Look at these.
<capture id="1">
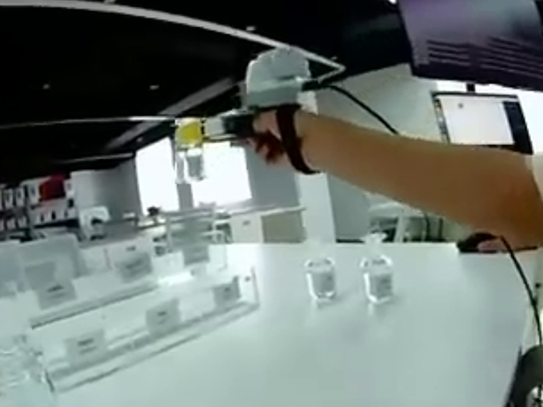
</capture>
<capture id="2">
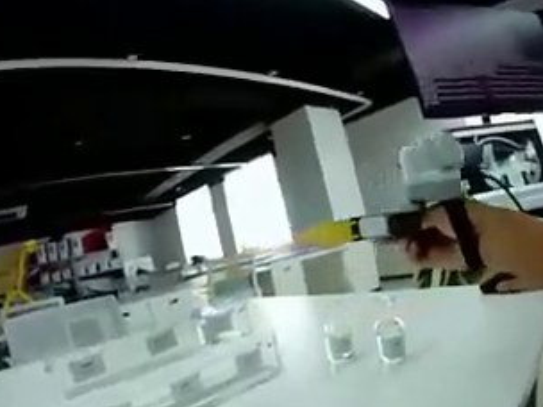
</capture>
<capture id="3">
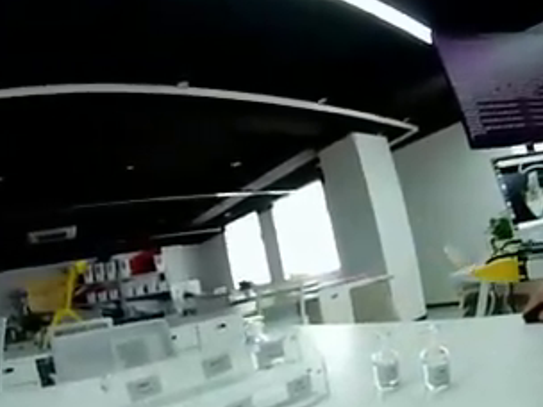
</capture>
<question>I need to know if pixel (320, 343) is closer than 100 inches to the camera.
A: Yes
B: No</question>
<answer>A</answer>
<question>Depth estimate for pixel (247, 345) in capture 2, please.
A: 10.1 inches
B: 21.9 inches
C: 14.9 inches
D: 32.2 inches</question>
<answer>B</answer>
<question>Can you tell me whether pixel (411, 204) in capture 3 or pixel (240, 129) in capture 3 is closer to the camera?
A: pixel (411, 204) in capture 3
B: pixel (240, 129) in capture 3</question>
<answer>B</answer>
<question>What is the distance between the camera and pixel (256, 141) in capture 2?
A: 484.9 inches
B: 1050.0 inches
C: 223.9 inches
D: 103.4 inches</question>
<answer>C</answer>
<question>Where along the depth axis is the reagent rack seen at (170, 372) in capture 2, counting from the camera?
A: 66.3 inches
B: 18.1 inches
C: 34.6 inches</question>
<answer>B</answer>
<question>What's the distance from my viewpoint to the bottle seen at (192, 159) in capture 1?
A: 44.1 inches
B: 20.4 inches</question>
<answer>B</answer>
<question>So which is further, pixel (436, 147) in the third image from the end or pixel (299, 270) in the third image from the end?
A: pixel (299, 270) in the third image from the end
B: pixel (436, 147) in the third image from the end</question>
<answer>A</answer>
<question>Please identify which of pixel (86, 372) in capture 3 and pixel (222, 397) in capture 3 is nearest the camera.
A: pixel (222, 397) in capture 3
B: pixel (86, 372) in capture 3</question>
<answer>A</answer>
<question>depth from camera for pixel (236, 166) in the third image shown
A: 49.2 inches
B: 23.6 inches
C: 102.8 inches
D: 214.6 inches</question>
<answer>D</answer>
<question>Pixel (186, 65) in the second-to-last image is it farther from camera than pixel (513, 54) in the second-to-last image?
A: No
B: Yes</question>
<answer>B</answer>
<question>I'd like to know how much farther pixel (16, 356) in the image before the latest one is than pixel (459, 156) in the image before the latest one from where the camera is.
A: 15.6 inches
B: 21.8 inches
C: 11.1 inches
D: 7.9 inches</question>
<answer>B</answer>
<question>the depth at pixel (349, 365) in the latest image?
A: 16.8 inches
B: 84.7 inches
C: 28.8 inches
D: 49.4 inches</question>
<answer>C</answer>
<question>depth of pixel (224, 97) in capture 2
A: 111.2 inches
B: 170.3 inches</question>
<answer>B</answer>
